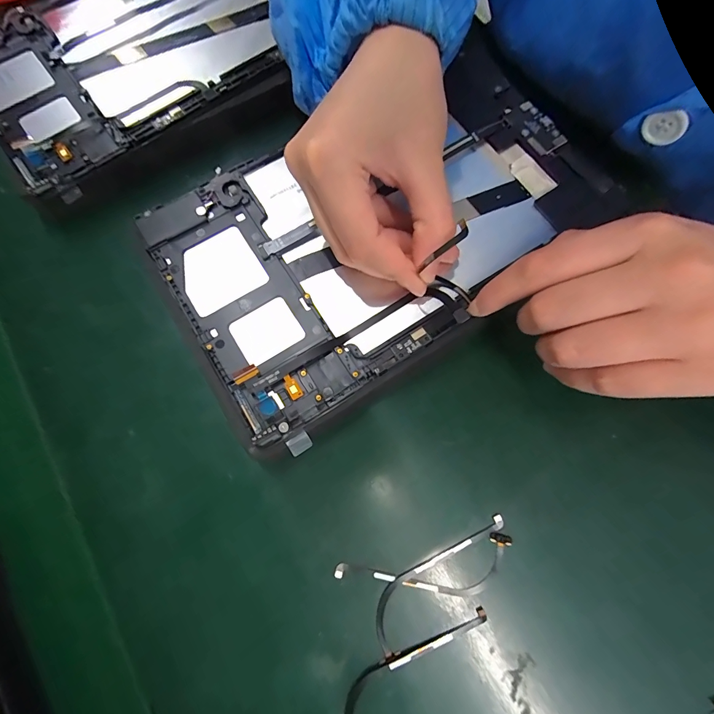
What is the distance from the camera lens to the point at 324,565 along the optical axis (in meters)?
0.185

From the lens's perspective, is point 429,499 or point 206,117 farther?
point 206,117

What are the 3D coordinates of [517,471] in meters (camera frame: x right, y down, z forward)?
(0.084, 0.060, 0.195)

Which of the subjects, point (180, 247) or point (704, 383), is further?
point (180, 247)

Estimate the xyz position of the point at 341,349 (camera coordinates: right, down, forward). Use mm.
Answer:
(-8, -4, 190)

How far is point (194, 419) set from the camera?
0.205m

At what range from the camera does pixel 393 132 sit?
0.509 feet

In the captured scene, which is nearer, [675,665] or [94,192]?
[675,665]

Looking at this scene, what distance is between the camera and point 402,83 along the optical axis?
155 mm

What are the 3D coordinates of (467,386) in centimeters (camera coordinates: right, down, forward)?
(6.2, 1.7, 20.8)

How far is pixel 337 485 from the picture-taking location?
19.4 cm

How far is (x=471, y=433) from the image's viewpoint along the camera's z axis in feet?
0.661

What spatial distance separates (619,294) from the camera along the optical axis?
0.141 metres

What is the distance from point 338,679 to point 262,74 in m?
0.346

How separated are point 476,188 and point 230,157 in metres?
0.170

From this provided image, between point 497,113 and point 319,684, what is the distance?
0.327 meters

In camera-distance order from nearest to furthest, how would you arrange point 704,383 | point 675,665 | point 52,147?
point 704,383 → point 675,665 → point 52,147

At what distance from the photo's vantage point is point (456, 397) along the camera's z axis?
0.677ft

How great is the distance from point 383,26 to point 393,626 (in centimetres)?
27.4

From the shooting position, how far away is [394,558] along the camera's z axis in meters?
0.185

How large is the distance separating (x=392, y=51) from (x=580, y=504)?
0.747 feet

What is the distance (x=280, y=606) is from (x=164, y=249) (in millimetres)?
197

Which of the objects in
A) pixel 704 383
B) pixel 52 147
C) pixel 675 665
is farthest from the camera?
pixel 52 147
